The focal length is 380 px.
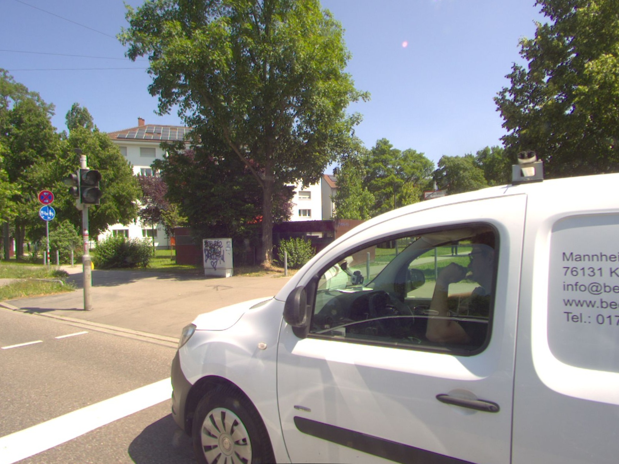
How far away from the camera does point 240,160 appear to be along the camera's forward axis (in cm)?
1744

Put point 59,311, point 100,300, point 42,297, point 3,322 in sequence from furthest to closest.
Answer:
point 42,297, point 100,300, point 59,311, point 3,322

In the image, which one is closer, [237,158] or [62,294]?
[62,294]

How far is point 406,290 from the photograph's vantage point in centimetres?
333

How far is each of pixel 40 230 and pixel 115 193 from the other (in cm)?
633

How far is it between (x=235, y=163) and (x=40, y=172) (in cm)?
2523

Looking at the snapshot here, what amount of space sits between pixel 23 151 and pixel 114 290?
3047 centimetres

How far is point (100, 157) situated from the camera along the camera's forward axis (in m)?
30.1

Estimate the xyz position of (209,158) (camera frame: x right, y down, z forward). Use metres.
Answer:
(-4.54, -3.21, 17.18)

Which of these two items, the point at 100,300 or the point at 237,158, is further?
the point at 237,158

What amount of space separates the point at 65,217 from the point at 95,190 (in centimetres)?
2302

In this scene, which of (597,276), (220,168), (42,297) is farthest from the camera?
(220,168)

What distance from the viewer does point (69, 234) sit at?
2554cm

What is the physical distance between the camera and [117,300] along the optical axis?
9.31 metres

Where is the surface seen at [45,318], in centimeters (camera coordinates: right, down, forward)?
(-549, 173, 777)

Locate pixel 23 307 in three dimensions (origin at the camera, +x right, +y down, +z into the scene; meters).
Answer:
(-6.79, 1.74, 8.87)

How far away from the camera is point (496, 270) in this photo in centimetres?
179

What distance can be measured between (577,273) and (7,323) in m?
9.18

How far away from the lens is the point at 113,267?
19.1 metres

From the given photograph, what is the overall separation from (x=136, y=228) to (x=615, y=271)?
55.0 meters

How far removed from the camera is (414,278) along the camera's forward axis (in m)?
3.30

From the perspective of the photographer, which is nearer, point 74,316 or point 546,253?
point 546,253

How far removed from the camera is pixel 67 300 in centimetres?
965
